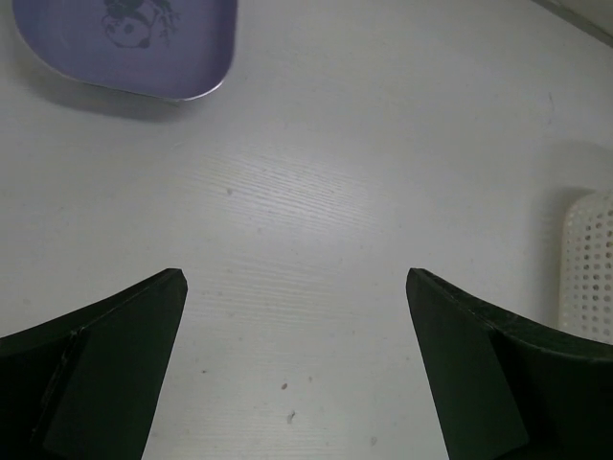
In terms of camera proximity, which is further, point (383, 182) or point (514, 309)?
point (514, 309)

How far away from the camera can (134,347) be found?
0.354 ft

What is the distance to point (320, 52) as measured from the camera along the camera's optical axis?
0.351 metres

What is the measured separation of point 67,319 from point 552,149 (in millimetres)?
542

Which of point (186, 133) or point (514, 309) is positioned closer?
point (186, 133)

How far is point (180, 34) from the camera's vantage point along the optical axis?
30.1 centimetres

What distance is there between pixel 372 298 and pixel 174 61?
0.267m

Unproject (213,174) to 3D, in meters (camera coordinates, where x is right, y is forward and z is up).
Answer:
(-0.079, 0.307, 0.050)

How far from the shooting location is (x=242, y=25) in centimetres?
32.4

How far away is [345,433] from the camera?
13.32 inches

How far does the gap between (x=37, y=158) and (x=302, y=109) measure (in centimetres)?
21.0

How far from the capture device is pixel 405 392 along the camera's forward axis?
1.198ft

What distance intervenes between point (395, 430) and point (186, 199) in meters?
0.288

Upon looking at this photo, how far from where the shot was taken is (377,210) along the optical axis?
1.196ft

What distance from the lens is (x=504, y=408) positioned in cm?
7.9

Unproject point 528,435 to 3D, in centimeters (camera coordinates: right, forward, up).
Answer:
(4.2, 7.1, -3.8)

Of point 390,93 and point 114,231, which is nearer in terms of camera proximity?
point 114,231

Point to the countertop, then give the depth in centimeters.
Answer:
(316, 172), 34.2 centimeters
